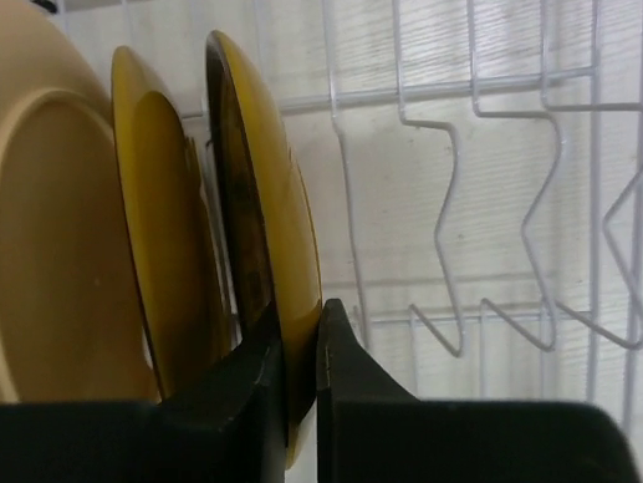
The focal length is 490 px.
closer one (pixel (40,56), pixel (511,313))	pixel (40,56)
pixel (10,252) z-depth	4.6in
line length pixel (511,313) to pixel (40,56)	9.2in
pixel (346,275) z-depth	10.3in
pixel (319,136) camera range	9.6in
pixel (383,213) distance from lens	9.9in
